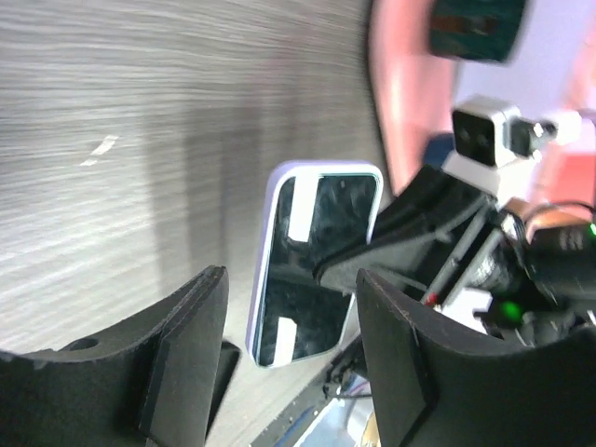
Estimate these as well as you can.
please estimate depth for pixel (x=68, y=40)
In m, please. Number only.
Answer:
0.16
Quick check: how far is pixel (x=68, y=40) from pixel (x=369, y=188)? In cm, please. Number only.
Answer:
17
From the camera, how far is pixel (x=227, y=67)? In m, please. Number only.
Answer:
0.23
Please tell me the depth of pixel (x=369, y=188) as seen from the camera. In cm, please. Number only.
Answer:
23
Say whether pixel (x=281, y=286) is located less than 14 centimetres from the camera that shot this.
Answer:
no
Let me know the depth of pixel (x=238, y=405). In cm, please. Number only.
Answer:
39
